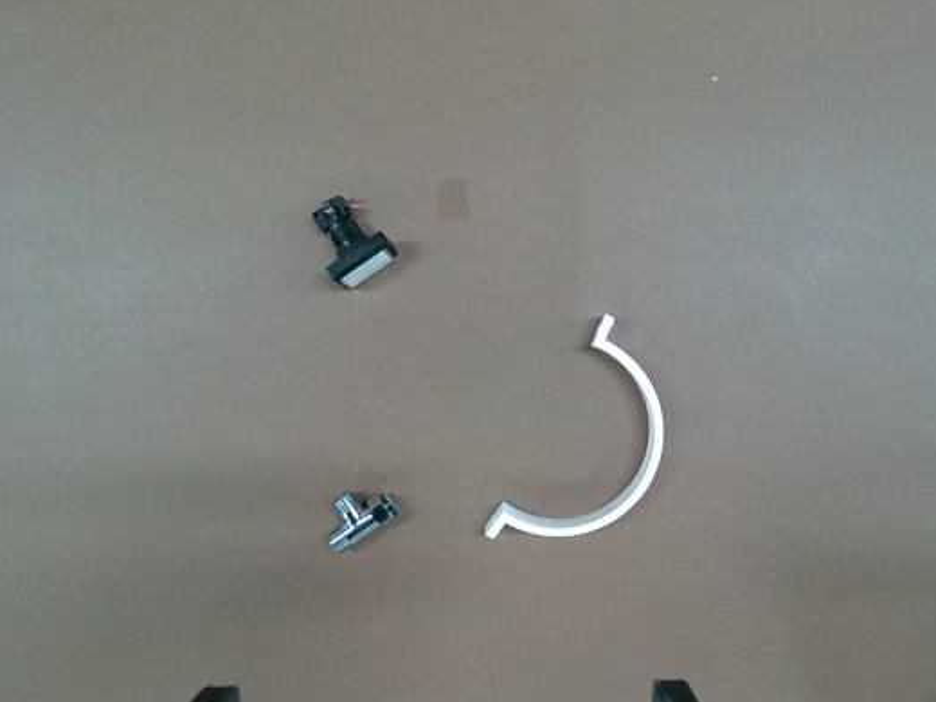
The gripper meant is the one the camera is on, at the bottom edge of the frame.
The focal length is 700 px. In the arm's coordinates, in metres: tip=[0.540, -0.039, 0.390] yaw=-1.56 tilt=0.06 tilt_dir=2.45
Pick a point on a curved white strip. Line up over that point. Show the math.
Curved white strip: at (506, 517)
Where the gripper would land: (500, 447)
Error right in the picture ≈ 0.004 m
Error up in the picture ≈ -0.052 m
Picture right, in the arm's axes = (cos(yaw), sin(yaw)) = (cos(-1.56), sin(-1.56)) = (0.011, -1.000)
Picture up, in the arm's axes = (-sin(yaw), cos(yaw)) = (1.000, 0.011)
Move = error right × picture right + error up × picture up = 0.004 × (0.011, -1.000) + (-0.052) × (1.000, 0.011) = (-0.052, -0.005) m
Goal = tip + move = (0.540, -0.039) + (-0.052, -0.005) = (0.488, -0.044) m
Distance to move = √((-0.052)² + (-0.005)²) = 0.052 m
Already lined up (within 0.02 m)? 0.052 ≥ 0.02, so no
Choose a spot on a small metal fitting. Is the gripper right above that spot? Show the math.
Small metal fitting: at (377, 510)
Where the gripper would land: (500, 447)
Error right in the picture ≈ -0.098 m
Error up in the picture ≈ -0.046 m
Picture right, in the arm's axes = (cos(yaw), sin(yaw)) = (cos(-1.56), sin(-1.56)) = (0.011, -1.000)
Picture up, in the arm's axes = (-sin(yaw), cos(yaw)) = (1.000, 0.011)
Move = error right × picture right + error up × picture up = -0.098 × (0.011, -1.000) + (-0.046) × (1.000, 0.011) = (-0.047, 0.097) m
Goal = tip + move = (0.540, -0.039) + (-0.047, 0.097) = (0.493, 0.058) m
Distance to move = √((-0.047)² + 0.097²) = 0.108 m
Lined up (within 0.02 m)? 0.108 ≥ 0.02, so no
